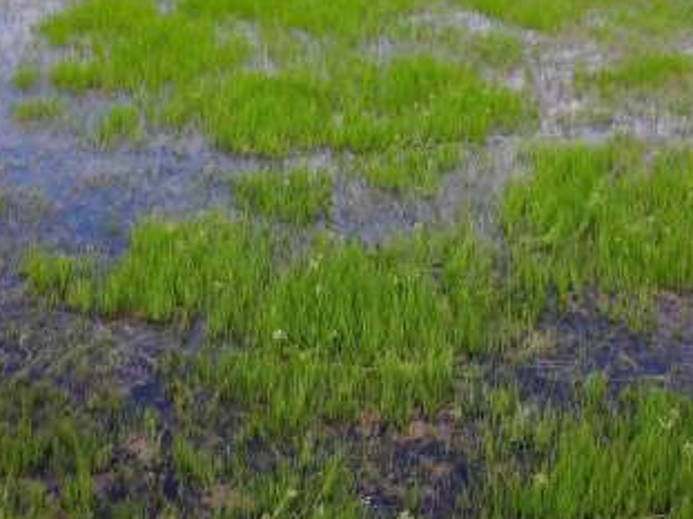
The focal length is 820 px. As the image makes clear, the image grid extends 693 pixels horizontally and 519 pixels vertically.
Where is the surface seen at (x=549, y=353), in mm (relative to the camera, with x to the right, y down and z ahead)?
(1278, 584, 5122)

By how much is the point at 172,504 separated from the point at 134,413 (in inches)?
31.0

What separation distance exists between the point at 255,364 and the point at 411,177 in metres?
2.97

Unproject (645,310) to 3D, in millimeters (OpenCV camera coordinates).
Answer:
(2028, 344, 5492)

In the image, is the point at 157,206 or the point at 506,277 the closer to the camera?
the point at 506,277

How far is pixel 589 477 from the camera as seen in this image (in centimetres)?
403

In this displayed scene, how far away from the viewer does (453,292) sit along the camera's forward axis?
5.59 meters

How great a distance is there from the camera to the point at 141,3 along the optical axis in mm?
12182

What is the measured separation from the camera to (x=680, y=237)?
19.9ft

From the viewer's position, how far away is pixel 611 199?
264 inches

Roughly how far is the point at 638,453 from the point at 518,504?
0.72 metres

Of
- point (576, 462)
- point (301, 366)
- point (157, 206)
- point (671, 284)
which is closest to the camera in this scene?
point (576, 462)

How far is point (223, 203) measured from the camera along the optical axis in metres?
6.99

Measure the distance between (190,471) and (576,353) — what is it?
2456 millimetres

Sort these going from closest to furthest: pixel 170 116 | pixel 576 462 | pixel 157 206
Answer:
pixel 576 462 < pixel 157 206 < pixel 170 116

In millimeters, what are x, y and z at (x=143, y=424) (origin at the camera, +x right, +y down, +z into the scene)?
(-1107, 899, 4570)

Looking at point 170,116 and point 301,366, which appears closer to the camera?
point 301,366

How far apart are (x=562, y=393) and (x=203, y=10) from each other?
9191 mm

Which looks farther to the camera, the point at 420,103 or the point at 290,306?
the point at 420,103

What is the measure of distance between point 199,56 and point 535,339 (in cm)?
641

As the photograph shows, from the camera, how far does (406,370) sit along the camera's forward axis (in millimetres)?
4805

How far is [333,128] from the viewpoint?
26.6 ft

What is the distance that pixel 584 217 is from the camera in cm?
643
